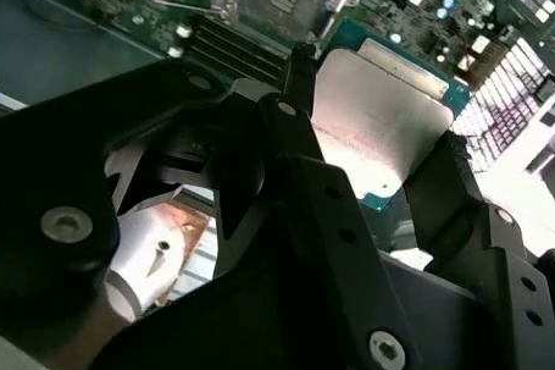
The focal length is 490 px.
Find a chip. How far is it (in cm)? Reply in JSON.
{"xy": [373, 114], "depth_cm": 14.3}
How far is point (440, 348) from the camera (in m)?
0.074
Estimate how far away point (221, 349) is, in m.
0.060
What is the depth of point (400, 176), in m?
0.155
